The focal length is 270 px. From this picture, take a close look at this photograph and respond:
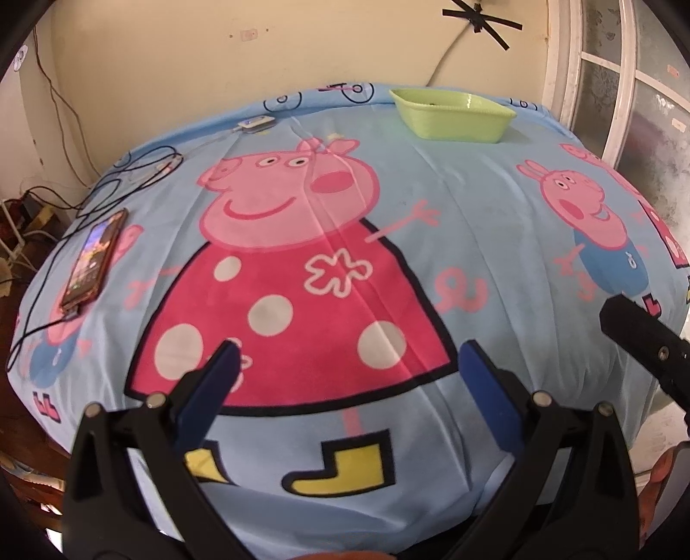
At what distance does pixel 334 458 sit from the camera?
101 mm

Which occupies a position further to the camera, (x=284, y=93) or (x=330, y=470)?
(x=284, y=93)

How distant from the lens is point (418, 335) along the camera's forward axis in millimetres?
139

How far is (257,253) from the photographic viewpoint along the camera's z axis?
19.2 centimetres

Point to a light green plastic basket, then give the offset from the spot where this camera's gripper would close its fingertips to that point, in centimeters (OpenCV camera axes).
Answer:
[453,114], offset (13.3, -23.4, 14.3)

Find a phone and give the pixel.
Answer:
(95, 259)

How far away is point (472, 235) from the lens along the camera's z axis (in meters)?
0.187

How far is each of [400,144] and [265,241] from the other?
0.219 m

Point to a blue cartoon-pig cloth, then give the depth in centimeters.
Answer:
[496, 224], 19.4 centimeters

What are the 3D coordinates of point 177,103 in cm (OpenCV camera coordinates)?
(-38.6, -38.2, 41.5)

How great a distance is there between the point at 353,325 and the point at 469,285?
3.06 inches

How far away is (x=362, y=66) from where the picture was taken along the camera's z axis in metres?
0.439

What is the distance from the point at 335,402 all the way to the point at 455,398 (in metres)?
0.060

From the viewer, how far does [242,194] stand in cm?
25.4

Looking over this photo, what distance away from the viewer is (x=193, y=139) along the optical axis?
450 millimetres

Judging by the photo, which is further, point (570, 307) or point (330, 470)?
point (570, 307)

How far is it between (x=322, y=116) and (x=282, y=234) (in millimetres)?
345

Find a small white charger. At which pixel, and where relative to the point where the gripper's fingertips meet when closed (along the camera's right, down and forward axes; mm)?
(255, 125), offset (-171, -306, 284)

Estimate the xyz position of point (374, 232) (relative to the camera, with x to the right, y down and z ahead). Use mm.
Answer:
(20, -30, 194)

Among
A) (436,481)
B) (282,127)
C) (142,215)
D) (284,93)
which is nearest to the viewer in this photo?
(436,481)

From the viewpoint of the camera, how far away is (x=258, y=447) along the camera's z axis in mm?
104
